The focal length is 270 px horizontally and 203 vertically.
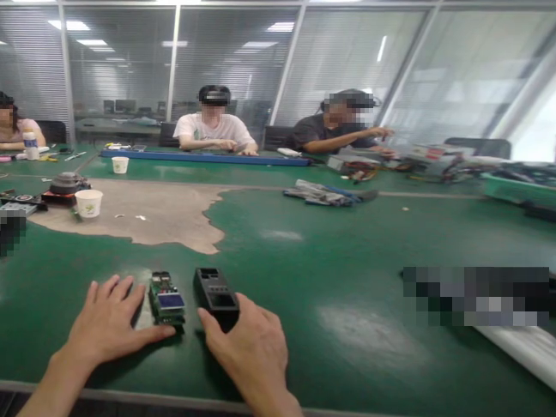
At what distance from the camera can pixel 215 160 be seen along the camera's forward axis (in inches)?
57.61

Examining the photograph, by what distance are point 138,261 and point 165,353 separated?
211 mm

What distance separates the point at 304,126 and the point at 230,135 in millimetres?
582

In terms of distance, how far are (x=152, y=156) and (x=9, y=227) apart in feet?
3.115

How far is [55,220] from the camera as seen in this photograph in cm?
54.6

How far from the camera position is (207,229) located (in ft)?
2.348

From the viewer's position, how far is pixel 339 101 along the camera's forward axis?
2.425m

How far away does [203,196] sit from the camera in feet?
3.094

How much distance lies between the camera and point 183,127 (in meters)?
1.697

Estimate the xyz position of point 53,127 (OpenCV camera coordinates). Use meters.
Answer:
(-1.494, -0.756, 1.405)

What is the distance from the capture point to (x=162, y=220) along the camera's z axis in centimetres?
70.1

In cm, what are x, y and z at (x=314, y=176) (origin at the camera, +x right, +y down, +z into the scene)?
(16.7, -21.9, 157.5)

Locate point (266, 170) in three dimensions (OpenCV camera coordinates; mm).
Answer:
(-46, -260, 1513)

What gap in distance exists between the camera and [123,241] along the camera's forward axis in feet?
1.829

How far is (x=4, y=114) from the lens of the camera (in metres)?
1.153
